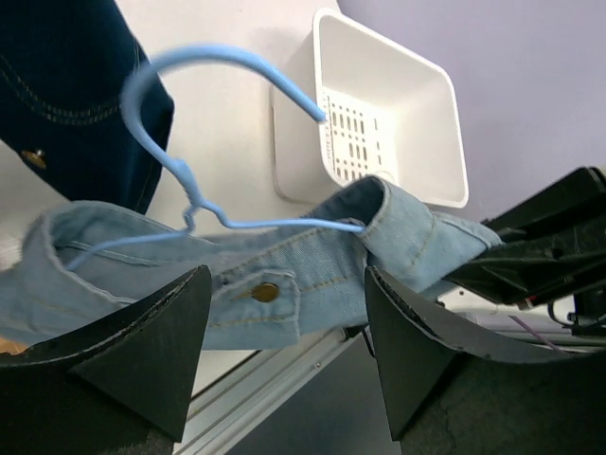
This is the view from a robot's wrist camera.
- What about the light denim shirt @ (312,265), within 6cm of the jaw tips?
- no
